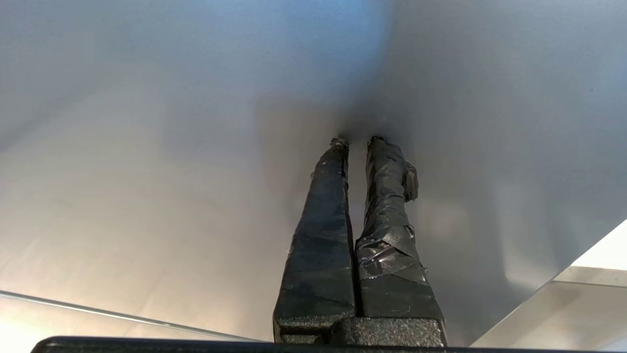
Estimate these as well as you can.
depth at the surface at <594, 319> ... 49.3cm
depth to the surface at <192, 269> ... 25.8cm
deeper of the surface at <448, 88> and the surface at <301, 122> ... the surface at <301, 122>
